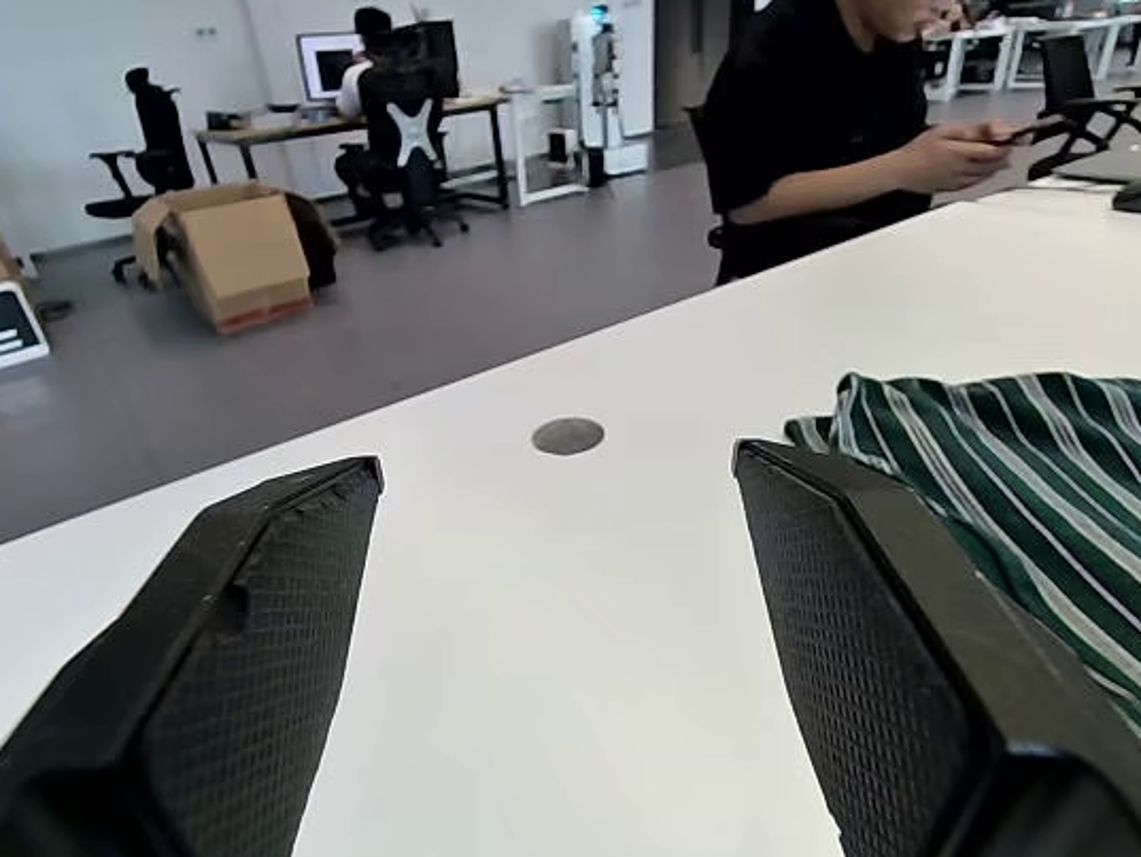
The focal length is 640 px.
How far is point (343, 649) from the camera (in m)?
0.089
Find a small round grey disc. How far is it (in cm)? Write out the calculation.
Position in the image: (568, 434)
Endpoints: (530, 440), (604, 432)
Apparent span = √((604 - 530)² + (440 - 432)²) = 74 px
Actual span ≈ 5.5 cm
Depth = focal length × actual span / apparent span = 640 × 5.5 / 74 = 47.6 cm
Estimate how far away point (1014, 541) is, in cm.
30.8
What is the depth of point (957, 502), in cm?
33.4
